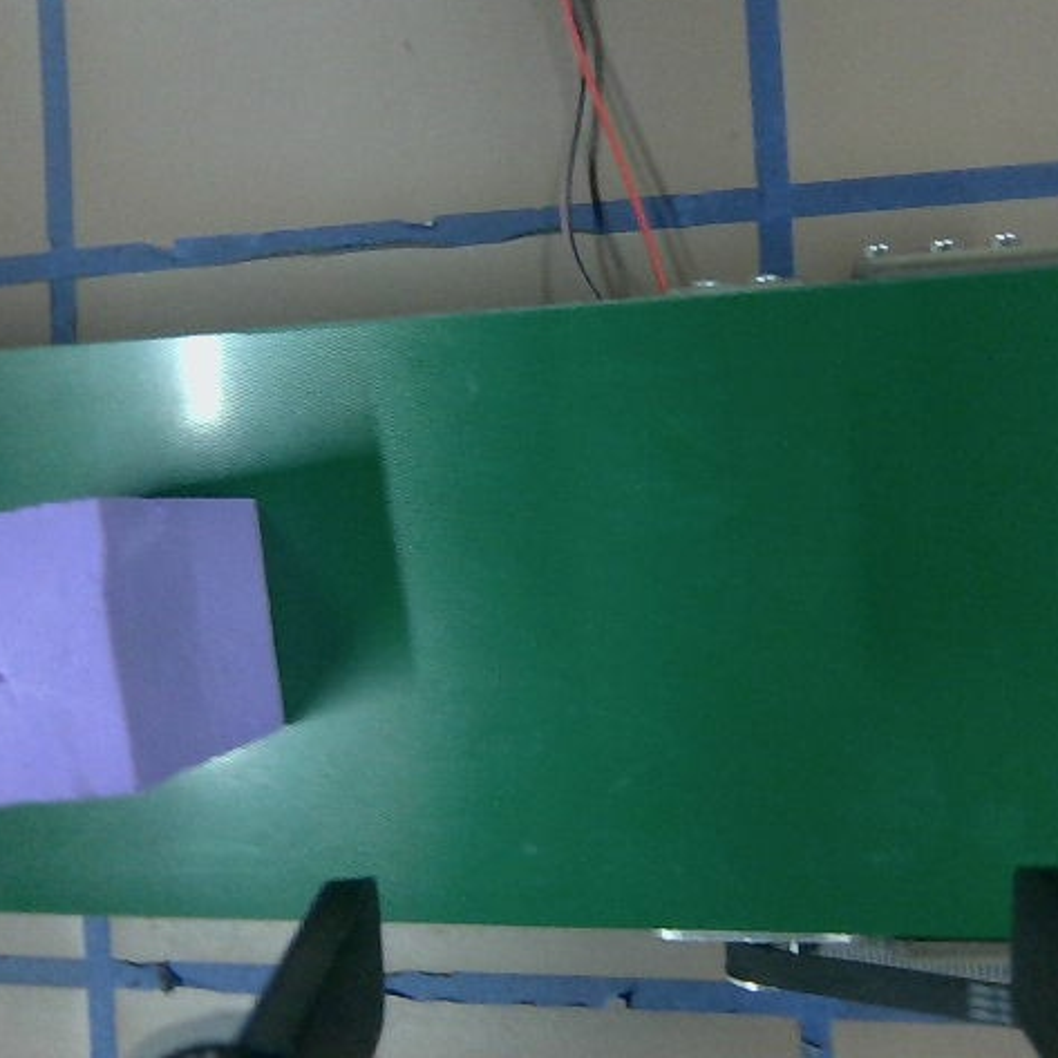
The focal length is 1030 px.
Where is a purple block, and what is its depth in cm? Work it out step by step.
Position in the image: (74, 658)
Endpoints: (61, 504), (92, 798)
Apparent size = sqrt((92 - 61)^2 + (798 - 504)^2) = 296 px
Real size ≈ 6.2 cm
Depth = focal length * real size / apparent size = 1030 * 6.2 / 296 = 21.6 cm
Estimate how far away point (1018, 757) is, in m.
0.23
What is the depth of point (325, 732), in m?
0.26
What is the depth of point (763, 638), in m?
0.24
